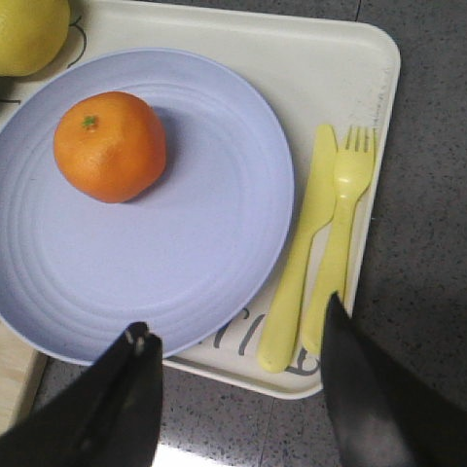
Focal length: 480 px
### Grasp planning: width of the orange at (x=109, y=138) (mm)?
70 millimetres.

